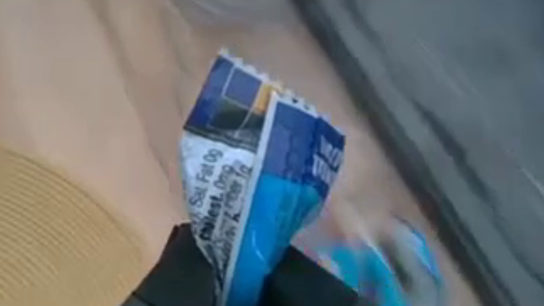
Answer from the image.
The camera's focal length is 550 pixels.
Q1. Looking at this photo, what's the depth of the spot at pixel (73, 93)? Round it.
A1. around 45 centimetres

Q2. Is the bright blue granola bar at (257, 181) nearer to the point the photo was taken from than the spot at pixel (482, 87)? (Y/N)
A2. Y

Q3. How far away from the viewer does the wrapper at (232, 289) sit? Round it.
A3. around 9 centimetres

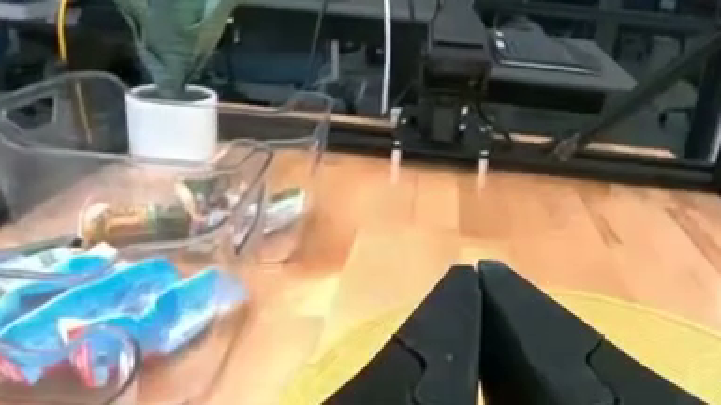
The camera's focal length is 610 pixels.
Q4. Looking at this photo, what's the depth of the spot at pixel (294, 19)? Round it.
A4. around 107 centimetres

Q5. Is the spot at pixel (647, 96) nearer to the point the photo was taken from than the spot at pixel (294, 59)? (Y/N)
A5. Y

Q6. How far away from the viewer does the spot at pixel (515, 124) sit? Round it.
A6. around 101 centimetres

